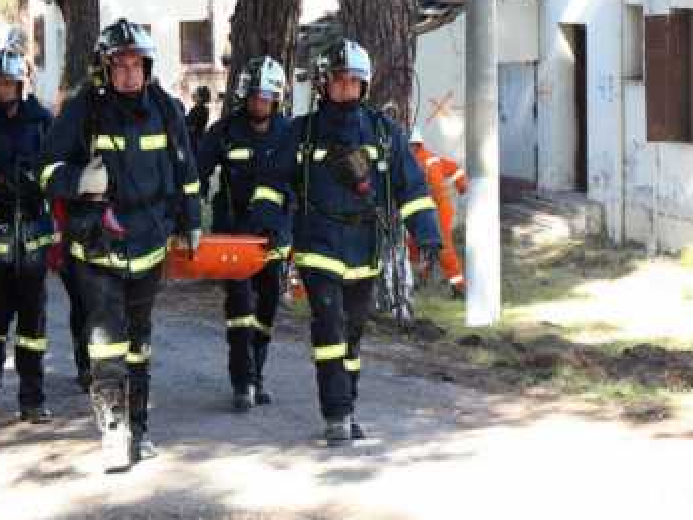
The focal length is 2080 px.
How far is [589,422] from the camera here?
33.6 ft

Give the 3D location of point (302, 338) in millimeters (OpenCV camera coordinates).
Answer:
(-293, 519, 13792)

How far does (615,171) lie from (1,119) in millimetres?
13131

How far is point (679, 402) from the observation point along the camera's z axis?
35.5 feet

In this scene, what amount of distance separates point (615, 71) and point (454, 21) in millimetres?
2305

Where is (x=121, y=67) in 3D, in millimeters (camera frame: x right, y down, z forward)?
(-994, -852, 9160)

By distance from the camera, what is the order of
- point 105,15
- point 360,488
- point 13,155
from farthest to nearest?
point 105,15, point 13,155, point 360,488

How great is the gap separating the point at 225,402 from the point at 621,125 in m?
12.2

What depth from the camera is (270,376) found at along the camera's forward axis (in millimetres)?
11964

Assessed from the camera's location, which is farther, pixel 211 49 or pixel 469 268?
pixel 211 49

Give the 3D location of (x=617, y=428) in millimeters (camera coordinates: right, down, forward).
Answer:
(1302, 810, 10020)

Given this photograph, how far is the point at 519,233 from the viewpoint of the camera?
23.0m

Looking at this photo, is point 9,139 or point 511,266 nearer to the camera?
point 9,139

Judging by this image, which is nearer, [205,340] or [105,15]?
[205,340]

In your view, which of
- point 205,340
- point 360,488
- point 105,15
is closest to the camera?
point 360,488

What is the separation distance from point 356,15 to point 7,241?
585 cm

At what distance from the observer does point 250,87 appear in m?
10.7

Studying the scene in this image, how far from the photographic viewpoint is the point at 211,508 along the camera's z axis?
8.47 metres

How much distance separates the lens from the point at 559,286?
19.5m

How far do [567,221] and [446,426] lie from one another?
1305cm

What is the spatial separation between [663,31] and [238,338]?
11.2 metres

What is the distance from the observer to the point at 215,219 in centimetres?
1110

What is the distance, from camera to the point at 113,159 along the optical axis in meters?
9.22
